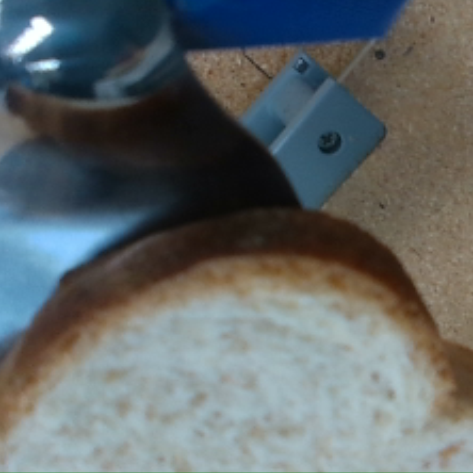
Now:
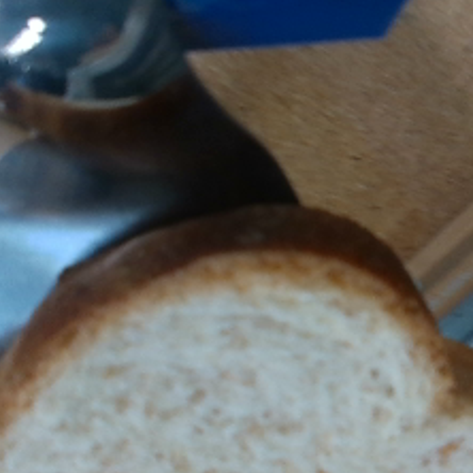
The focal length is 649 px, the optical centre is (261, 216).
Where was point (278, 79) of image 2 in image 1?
[415, 236]
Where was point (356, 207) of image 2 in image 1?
out of view
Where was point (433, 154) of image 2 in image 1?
out of view
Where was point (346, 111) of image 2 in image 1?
[470, 258]
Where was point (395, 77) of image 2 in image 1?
out of view
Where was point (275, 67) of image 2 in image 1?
[414, 227]
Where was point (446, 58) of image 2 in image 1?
out of view
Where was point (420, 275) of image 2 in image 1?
out of view
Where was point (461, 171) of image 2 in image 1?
out of view
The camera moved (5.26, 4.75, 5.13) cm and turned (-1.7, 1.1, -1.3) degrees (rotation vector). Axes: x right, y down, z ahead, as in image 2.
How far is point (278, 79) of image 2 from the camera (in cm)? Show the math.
Match in image 1: (415, 236)
Lens distortion: small
Corrected for the turn = (415, 236) rotated by (1.7, -1.1, 1.3) degrees = (402, 220)
Parallax in y = 220 - 79 = 141 px
Pixels from centre = 220 - 216 = 4 px
Depth = (focal length * move down - pixels from centre * move ahead) / parallax = (649 * 4.75 - 4 * 5.13) / 141 = (3082.75 - 20.52) / 141 = 3062.23 / 141 = 21.7 cm
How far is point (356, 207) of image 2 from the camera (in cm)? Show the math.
Match in image 1: out of view, so can't triangulate
Estimated depth ≈ 23.9 cm
